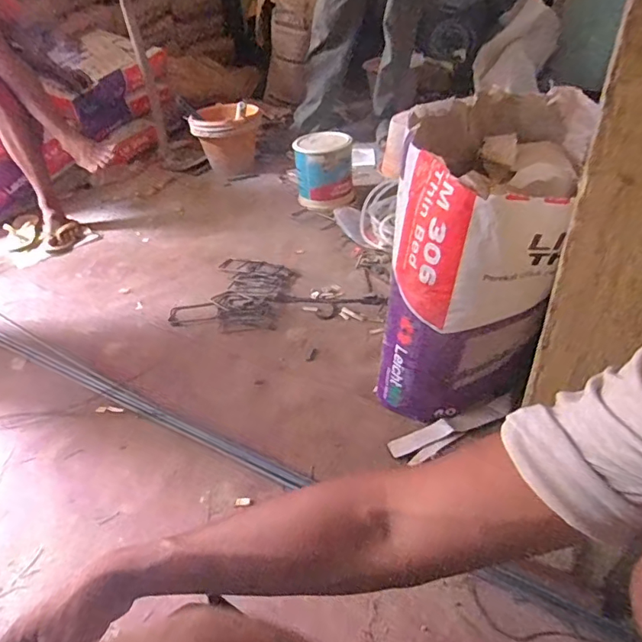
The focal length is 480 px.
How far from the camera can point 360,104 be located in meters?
2.380

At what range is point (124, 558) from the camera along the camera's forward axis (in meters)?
0.403

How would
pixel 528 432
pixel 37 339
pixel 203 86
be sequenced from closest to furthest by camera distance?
pixel 528 432
pixel 37 339
pixel 203 86

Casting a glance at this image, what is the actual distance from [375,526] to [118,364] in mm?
815

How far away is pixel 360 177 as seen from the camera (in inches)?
69.38

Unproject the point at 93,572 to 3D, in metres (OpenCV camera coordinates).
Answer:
(-0.192, 0.211, 0.399)

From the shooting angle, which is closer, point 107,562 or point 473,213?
point 107,562

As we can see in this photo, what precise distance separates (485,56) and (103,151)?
1850mm

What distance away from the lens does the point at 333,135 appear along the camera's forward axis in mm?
1534

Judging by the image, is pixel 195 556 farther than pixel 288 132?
No

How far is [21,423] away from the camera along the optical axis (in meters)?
0.910

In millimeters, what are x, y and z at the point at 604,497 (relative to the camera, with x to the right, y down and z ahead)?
(140, 87, 249)

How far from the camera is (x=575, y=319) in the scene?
392 millimetres

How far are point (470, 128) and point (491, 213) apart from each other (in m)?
0.271

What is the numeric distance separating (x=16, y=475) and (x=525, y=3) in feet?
8.208

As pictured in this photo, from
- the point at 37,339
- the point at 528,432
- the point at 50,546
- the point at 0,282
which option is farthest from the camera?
the point at 0,282

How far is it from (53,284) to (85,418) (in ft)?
1.895

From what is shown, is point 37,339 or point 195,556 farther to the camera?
point 37,339

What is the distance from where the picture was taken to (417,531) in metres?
0.320

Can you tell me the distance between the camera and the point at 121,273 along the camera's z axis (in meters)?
1.349

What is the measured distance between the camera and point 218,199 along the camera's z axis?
1.788m

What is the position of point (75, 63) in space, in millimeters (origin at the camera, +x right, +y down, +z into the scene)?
(-964, -1011, 1842)

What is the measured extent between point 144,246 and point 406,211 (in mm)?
1060
